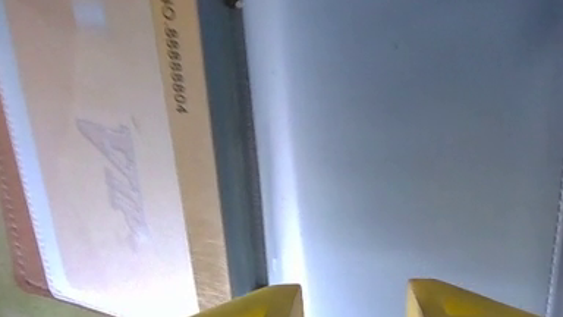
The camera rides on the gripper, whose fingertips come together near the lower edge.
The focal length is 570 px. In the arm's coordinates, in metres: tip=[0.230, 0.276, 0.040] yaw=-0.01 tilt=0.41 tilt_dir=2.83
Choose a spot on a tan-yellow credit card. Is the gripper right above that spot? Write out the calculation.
Tan-yellow credit card: at (123, 201)
Spot straight below the gripper: (388, 252)
Gap right in the image ≈ -0.063 m
Gap up in the image ≈ -0.001 m
Image right, in the arm's axes = (cos(yaw), sin(yaw)) = (cos(-0.01), sin(-0.01)) = (1.000, -0.010)
Image up, in the arm's axes = (-sin(yaw), cos(yaw)) = (0.010, 1.000)
Move = gap right · image right + gap up · image up = -0.063 · (1.000, -0.010) + (-0.001) · (0.010, 1.000) = (-0.063, 0.000) m
Goal = tip + move = (0.230, 0.276) + (-0.063, 0.000) = (0.167, 0.276) m
Length of the move = √((-0.063)² + 0.000²) = 0.063 m
Lined up (within 0.02 m)? 0.063 ≥ 0.02, so no
